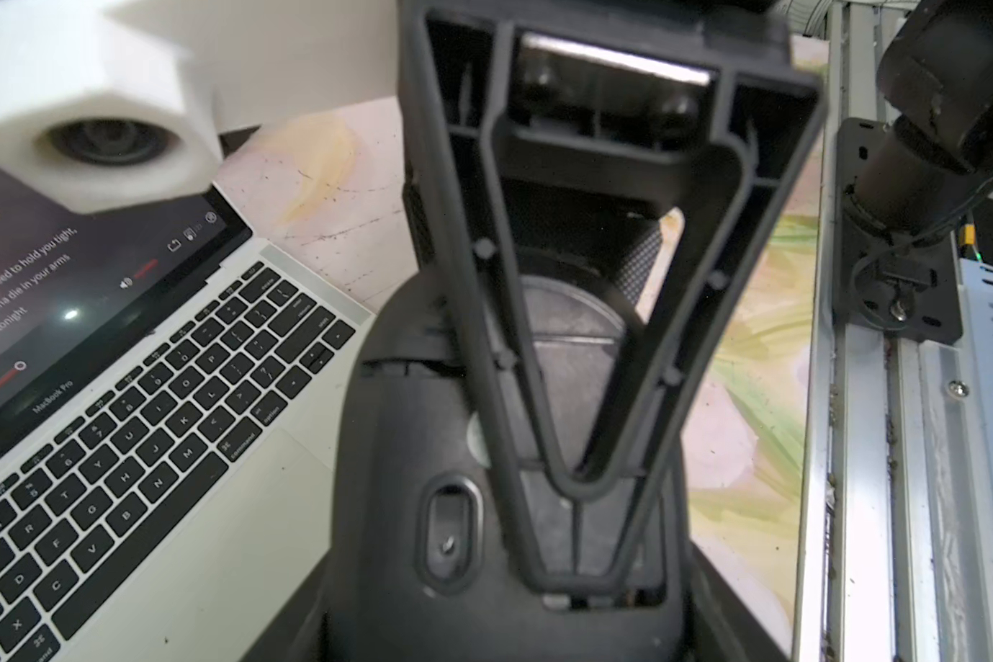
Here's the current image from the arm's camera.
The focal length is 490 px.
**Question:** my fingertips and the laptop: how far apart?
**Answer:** 13.4 inches

